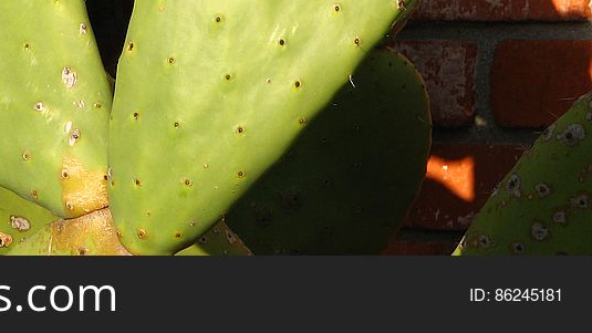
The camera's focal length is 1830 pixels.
the single red brick at [459, 183] depth (from camera) (m): 1.48
